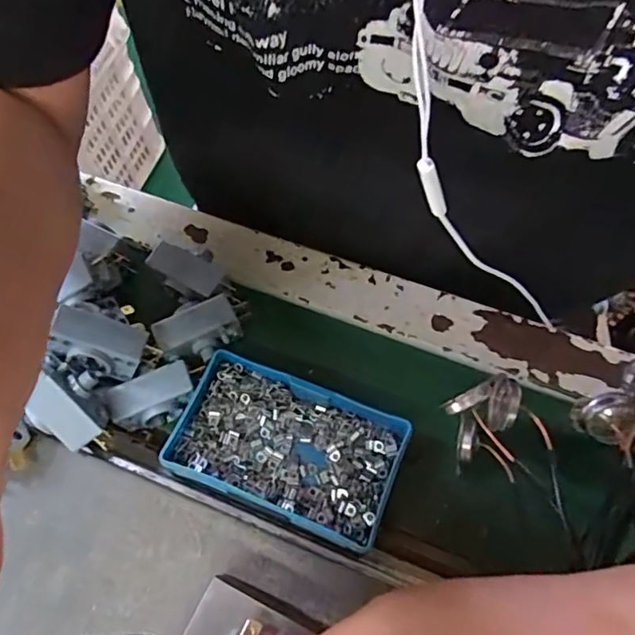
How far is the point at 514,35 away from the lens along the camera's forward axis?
0.677 feet

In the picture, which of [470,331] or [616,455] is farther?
[470,331]

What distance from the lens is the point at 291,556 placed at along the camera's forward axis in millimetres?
260

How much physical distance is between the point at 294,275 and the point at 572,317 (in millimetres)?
165

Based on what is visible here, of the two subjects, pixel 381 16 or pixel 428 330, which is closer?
pixel 381 16

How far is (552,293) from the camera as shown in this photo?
0.334 metres

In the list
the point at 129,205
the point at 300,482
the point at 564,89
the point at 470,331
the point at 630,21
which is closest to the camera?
the point at 630,21

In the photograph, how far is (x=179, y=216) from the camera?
0.367 metres

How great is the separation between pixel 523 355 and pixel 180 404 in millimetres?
197

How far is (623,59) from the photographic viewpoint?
0.670 feet

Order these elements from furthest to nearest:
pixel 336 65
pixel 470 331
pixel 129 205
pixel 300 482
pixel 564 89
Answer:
1. pixel 129 205
2. pixel 470 331
3. pixel 300 482
4. pixel 336 65
5. pixel 564 89

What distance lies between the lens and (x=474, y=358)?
0.326 meters

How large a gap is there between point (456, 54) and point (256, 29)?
0.081m

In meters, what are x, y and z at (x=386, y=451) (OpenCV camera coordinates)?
(0.037, 0.073, 0.301)

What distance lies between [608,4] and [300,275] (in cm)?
20.7

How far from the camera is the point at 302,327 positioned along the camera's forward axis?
1.176 feet

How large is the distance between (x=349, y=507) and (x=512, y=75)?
0.208 metres

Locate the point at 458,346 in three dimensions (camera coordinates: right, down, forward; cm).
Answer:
(8.2, 1.7, 32.9)

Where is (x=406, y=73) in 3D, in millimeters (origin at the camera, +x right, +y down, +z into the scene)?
(39, -107, 254)

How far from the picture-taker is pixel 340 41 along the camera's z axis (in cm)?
24.5

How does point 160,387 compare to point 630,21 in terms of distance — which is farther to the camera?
point 160,387

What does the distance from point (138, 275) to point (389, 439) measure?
18.5cm

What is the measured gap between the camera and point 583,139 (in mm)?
232
